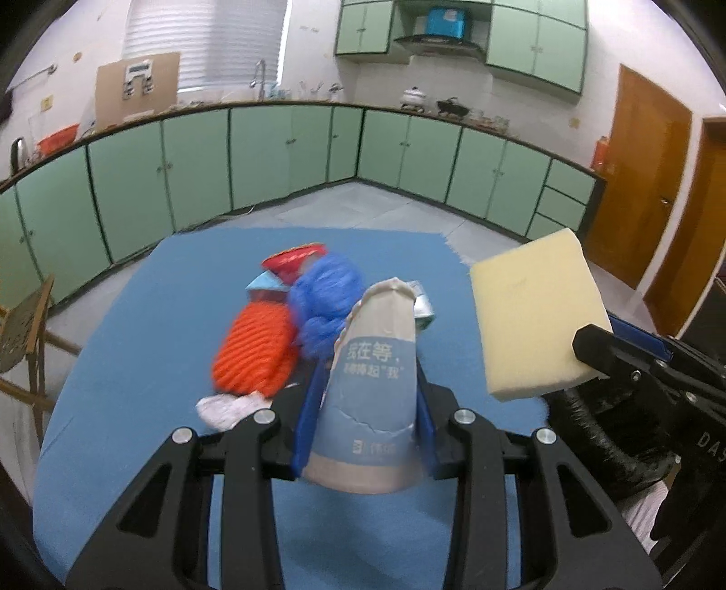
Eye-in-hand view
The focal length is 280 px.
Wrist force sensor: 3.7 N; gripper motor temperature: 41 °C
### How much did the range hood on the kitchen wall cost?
Can't tell its price from a photo

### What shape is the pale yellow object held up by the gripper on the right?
Roughly square, with rounded corners

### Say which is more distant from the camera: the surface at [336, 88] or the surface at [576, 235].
surface at [336, 88]

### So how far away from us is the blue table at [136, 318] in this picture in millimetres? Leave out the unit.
271

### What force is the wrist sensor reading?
The wrist force sensor reads 3.7 N.

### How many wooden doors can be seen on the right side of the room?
There are two wooden doors on the right side.

